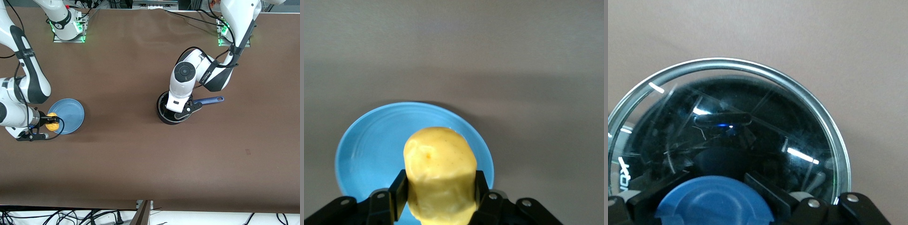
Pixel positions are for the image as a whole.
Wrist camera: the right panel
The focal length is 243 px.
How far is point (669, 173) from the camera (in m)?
0.156
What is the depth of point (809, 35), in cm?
24.6
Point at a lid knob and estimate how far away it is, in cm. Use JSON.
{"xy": [714, 204], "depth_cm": 11.6}
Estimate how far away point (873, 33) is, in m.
0.243
